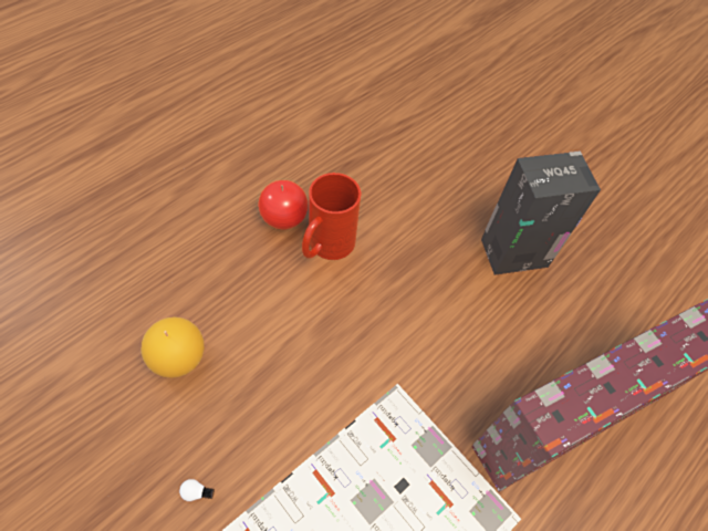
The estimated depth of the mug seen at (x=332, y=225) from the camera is 0.747 m.
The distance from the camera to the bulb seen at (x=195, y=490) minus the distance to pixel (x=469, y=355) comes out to -0.127 m.
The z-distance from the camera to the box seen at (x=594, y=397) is 0.551 m.
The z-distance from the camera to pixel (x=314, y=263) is 0.817 m.
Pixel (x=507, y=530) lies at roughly 0.645 m from the camera.
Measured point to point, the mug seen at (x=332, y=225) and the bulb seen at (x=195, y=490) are 0.358 m apart.
